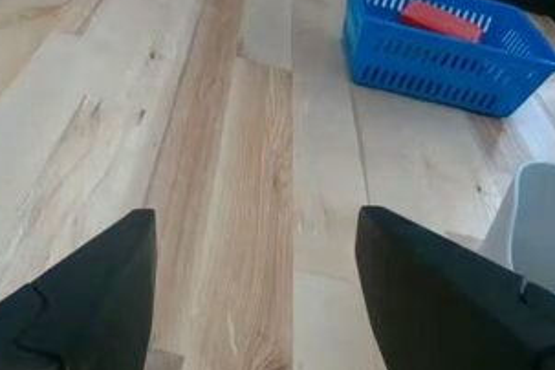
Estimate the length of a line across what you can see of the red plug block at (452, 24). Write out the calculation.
True size ≈ 6.8 cm
Opposite edges: (404, 10), (483, 34)
Size in the image = sqrt((483 - 404)^2 + (34 - 10)^2) = 83 px
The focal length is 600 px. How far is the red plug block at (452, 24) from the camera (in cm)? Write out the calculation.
Distance = focal length * true size / size in the image = 600 * 6.8 / 83 = 49.2 cm
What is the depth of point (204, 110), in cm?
38.4
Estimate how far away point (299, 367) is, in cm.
24.3
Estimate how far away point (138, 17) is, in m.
0.476
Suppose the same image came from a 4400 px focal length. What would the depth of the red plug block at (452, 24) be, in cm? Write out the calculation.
Distance = focal length * true size / size in the image = 4400 * 6.8 / 83 = 360.5 cm
